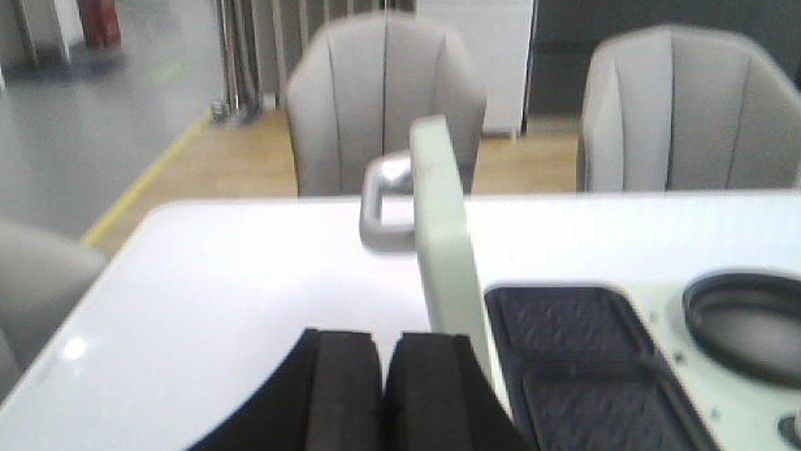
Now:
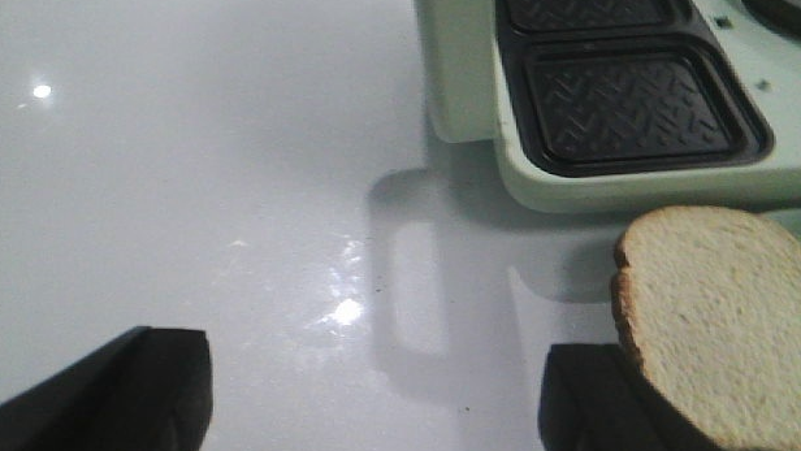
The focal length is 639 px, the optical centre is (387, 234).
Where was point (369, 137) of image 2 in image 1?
hidden
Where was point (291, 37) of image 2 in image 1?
hidden
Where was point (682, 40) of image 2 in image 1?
[647, 371]
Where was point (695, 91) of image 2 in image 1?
[661, 416]
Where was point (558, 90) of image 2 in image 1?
[550, 405]
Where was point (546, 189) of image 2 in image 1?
out of view
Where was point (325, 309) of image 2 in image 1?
out of view
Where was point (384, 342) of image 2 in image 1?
out of view
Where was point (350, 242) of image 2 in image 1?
out of view
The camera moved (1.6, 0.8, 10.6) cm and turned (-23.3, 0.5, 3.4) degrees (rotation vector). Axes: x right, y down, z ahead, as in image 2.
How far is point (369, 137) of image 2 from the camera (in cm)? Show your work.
In image 1: hidden, so can't triangulate
Estimated depth: about 46.1 cm
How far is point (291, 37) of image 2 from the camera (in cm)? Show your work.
In image 1: hidden, so can't triangulate
Estimated depth: about 53.8 cm
